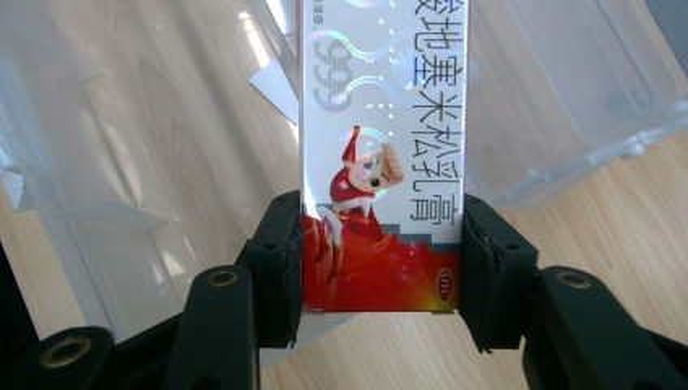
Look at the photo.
A straight line from pixel (309,265) to the red-and-white carton at pixel (382,163) would be 3.2 cm long.
A straight line from pixel (346,150) to pixel (59,17) would be 30.2 cm long.
A straight line from pixel (651,82) to pixel (333,82) would be 41.8 cm long.
